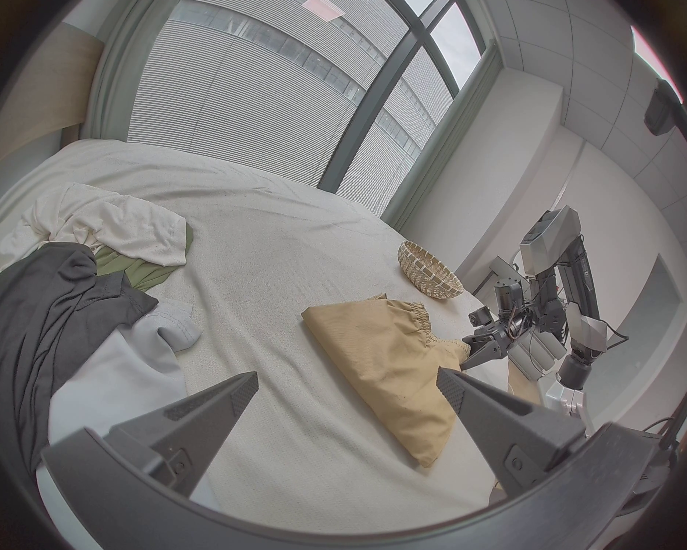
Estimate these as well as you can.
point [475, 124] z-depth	58 inches.
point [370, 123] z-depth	45 inches.
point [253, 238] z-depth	15 inches.
